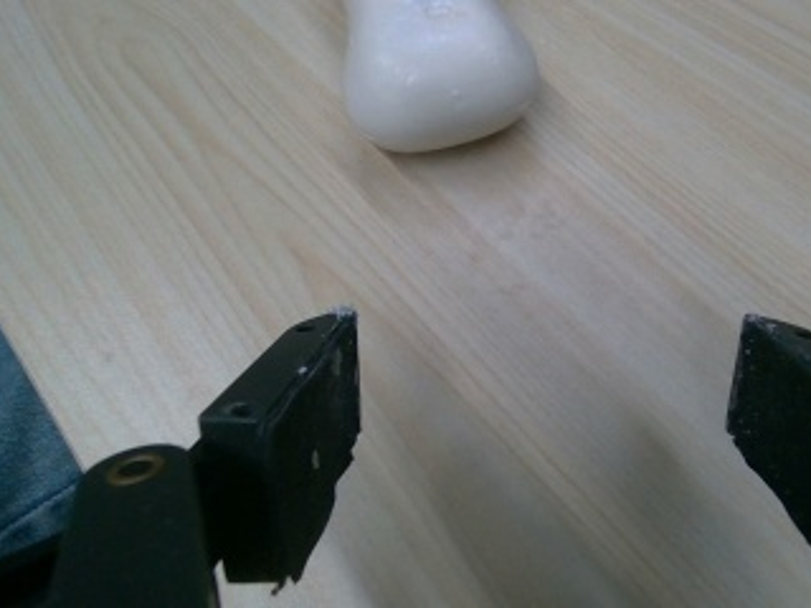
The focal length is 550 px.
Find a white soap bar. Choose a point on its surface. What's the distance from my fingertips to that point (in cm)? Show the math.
Where the fingertips would meet: pixel (534, 335), depth ≈ 11.2 cm
White soap bar: pixel (442, 62), depth ≈ 13.4 cm
Forward = object depth - fingertip depth = 13.4 - 11.2 = 2.2 cm
Right of the fingertips ≈ -2.1 cm
Down from the fingertips ≈ -6.5 cm
Total distance = √(forward² + right² + down²) = √(2.2² + (-2.1)² + (-6.5)²) = 7.2 cm
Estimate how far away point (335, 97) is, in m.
0.17
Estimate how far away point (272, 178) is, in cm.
15.6
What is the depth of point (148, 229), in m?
0.15
